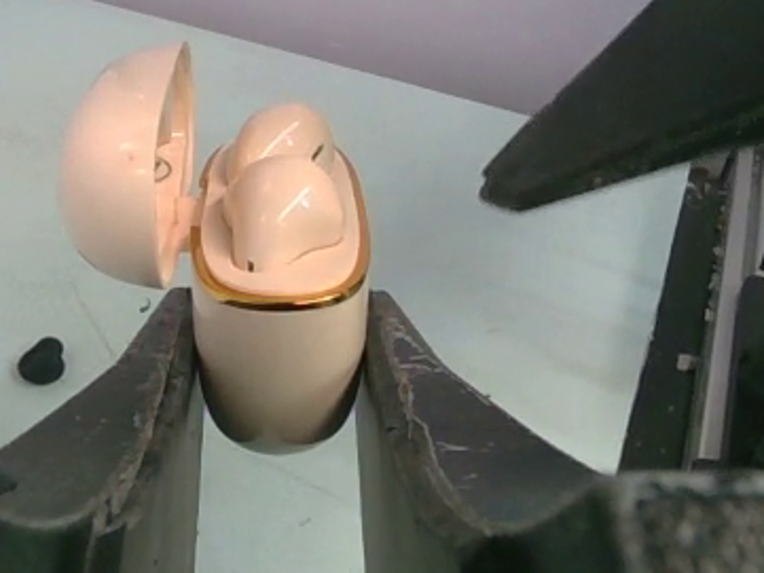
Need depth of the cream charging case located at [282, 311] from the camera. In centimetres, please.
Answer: 10.5 centimetres
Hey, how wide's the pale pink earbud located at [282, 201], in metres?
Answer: 0.015 metres
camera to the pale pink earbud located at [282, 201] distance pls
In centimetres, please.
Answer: 10.9 centimetres
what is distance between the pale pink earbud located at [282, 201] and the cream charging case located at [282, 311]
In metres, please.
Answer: 0.013 metres
